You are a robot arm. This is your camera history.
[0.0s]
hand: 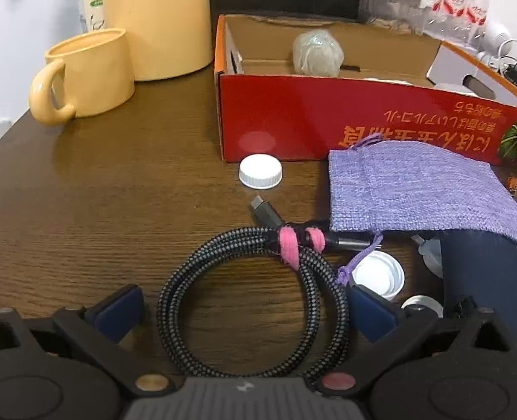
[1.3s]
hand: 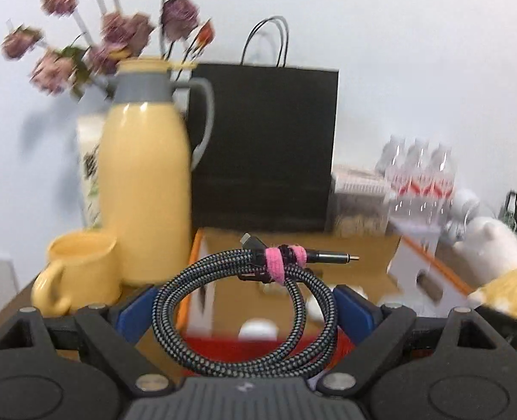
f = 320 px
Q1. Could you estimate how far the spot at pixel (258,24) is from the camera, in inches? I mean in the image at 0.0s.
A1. roughly 14 in

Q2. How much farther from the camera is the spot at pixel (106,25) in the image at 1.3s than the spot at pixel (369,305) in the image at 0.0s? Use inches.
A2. 9 in

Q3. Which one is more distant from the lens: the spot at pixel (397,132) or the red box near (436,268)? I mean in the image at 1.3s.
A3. the spot at pixel (397,132)

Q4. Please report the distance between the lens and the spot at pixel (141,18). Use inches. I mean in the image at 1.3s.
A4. roughly 15 in

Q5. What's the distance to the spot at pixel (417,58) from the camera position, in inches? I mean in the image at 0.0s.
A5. roughly 15 in

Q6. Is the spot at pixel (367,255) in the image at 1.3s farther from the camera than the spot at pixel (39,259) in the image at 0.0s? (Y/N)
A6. Y

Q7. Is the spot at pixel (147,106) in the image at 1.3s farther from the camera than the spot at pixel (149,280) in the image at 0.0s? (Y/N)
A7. Y

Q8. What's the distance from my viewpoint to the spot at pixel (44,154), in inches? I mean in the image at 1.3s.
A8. roughly 24 in

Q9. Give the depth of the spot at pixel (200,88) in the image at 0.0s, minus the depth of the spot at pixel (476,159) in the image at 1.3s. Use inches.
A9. -12 in

